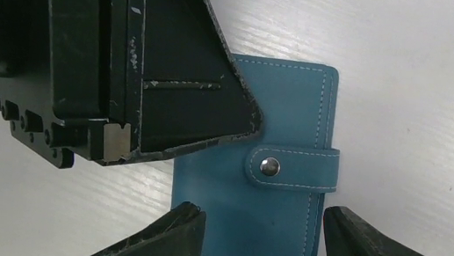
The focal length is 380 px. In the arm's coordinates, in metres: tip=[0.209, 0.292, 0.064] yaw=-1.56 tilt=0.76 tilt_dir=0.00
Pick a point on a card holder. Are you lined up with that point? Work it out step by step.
Card holder: pixel (257, 181)
Where the gripper would land, going straight down: (263, 194)
Offset right in the image ≈ -0.002 m
Offset up in the image ≈ 0.006 m
Image right, in the arm's axes = (cos(yaw), sin(yaw)) = (cos(-1.56), sin(-1.56)) = (0.011, -1.000)
Image up, in the arm's axes = (-sin(yaw), cos(yaw)) = (1.000, 0.011)
Move = offset right * image right + offset up * image up = -0.002 * (0.011, -1.000) + 0.006 * (1.000, 0.011) = (0.006, 0.002) m
Target = tip + move = (0.209, 0.292) + (0.006, 0.002) = (0.215, 0.294) m
Distance to move = sqrt(0.006^2 + 0.002^2) = 0.006 m
Lined up (within 0.02 m)? 0.006 < 0.02, so yes
